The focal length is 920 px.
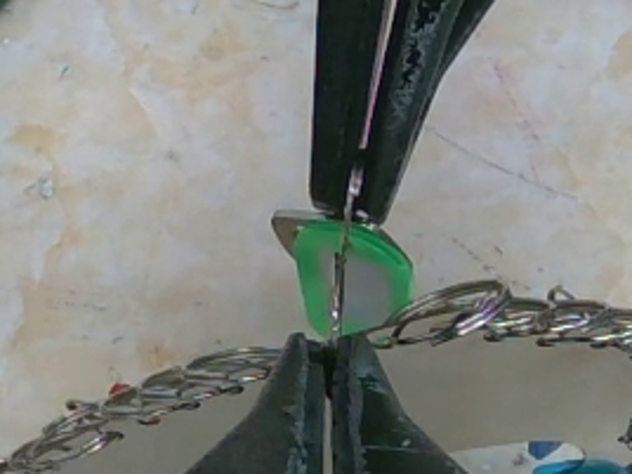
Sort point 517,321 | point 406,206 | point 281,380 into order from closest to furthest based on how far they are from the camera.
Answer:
point 281,380, point 517,321, point 406,206

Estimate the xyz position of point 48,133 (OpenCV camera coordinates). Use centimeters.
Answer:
(-10.7, -4.2, 37.1)

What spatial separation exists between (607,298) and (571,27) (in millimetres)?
120

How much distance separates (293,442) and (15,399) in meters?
0.24

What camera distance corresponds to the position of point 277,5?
1.285 feet

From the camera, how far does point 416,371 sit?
0.519 ft

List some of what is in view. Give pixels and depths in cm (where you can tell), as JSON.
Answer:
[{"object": "green-tagged key", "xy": [345, 274], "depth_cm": 15.1}, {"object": "keyring", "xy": [553, 321]}]

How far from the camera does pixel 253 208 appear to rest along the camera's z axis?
34.1 cm

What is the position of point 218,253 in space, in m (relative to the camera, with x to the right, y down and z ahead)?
(-0.035, 0.006, 0.333)

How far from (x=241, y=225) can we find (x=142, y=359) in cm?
6.0

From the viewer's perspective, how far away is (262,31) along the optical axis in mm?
385

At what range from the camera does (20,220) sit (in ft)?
1.15

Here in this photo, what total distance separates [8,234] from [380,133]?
0.798 ft

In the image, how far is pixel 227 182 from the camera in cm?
34.8

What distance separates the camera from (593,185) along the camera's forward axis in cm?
32.9

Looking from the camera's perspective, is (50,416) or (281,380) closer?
(281,380)

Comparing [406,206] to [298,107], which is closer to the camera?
[406,206]

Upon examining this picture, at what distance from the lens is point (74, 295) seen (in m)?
0.33
